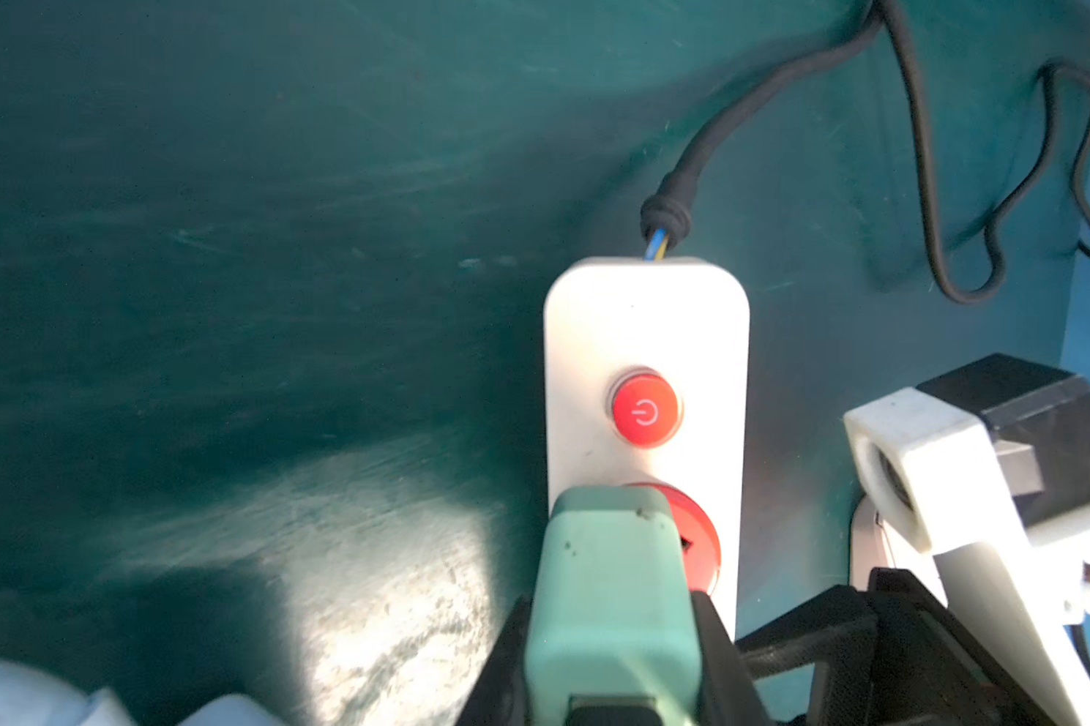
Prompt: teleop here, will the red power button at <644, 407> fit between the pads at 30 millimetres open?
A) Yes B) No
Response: A) Yes

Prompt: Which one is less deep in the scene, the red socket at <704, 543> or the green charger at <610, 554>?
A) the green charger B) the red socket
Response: A) the green charger

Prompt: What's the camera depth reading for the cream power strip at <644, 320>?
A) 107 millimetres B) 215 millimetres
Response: A) 107 millimetres

